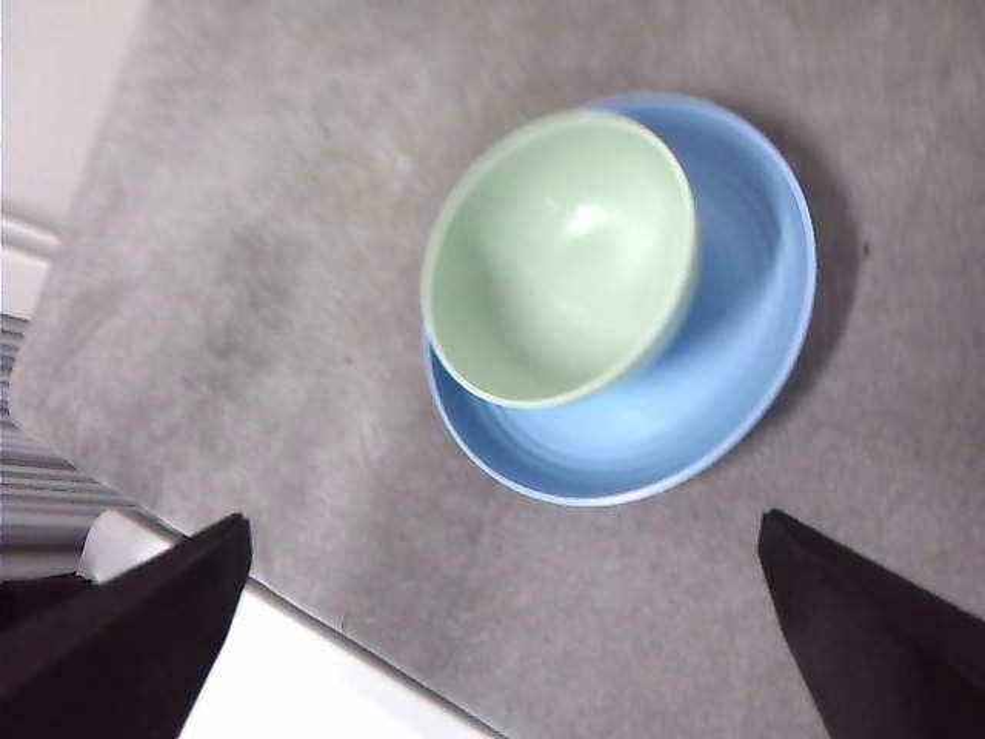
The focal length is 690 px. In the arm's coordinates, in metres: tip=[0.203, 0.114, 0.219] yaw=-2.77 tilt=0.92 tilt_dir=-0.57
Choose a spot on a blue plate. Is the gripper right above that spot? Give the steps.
Blue plate: pixel (621, 445)
Going straight down, the gripper lands at: (807, 578)
Gap right in the image ≈ -0.073 m
Gap up in the image ≈ 0.058 m
Image right, in the arm's axes = (cos(yaw), sin(yaw)) = (cos(-2.77), sin(-2.77)) = (-0.932, -0.363)
Image up, in the arm's axes = (-sin(yaw), cos(yaw)) = (0.363, -0.932)
Move = gap right * image right + gap up * image up = -0.073 * (-0.932, -0.363) + 0.058 * (0.363, -0.932) = (0.089, -0.028) m
New position = tip + move = (0.203, 0.114) + (0.089, -0.028) = (0.292, 0.086) m
Distance to move = sqrt(0.089^2 + (-0.028)^2) = 0.093 m
Lined up (within 0.02 m)? 0.093 >= 0.02, so no
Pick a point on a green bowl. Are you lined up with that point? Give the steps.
Green bowl: pixel (559, 280)
Going straight down, the gripper lands at: (807, 578)
Gap right in the image ≈ -0.101 m
Gap up in the image ≈ 0.149 m
Image right, in the arm's axes = (cos(yaw), sin(yaw)) = (cos(-2.77), sin(-2.77)) = (-0.932, -0.363)
Image up, in the arm's axes = (-sin(yaw), cos(yaw)) = (0.363, -0.932)
Move = gap right * image right + gap up * image up = -0.101 * (-0.932, -0.363) + 0.149 * (0.363, -0.932) = (0.148, -0.102) m
New position = tip + move = (0.203, 0.114) + (0.148, -0.102) = (0.351, 0.012) m
Distance to move = sqrt(0.148^2 + (-0.102)^2) = 0.180 m
Lined up (within 0.02 m)? 0.180 >= 0.02, so no
